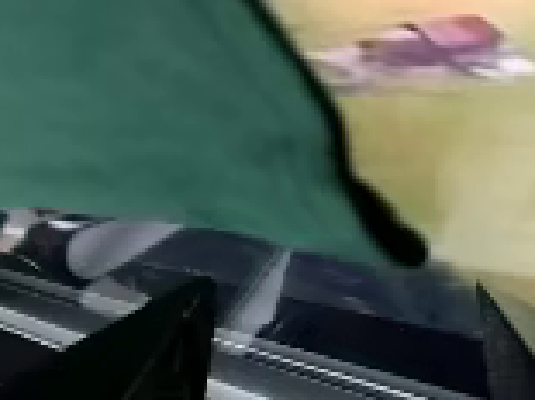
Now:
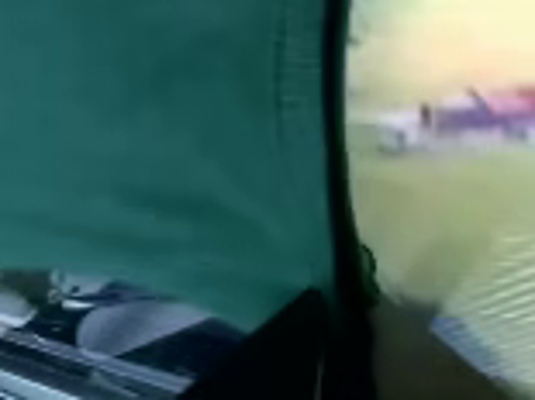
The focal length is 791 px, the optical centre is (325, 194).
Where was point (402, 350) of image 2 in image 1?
on the gripper
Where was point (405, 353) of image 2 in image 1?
on the gripper
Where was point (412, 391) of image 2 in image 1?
on the gripper
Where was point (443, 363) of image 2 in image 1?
on the gripper
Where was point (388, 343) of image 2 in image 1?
on the gripper
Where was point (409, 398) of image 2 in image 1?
on the gripper
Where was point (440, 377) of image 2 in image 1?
on the gripper
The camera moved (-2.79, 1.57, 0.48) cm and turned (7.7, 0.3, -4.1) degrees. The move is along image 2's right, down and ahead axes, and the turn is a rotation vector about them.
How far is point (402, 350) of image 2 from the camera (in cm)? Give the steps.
Same point in image 1: it moves with the camera, so can't triangulate
Depth ≈ 12.8 cm
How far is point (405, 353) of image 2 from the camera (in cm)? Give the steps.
Same point in image 1: it moves with the camera, so can't triangulate
Depth ≈ 12.7 cm
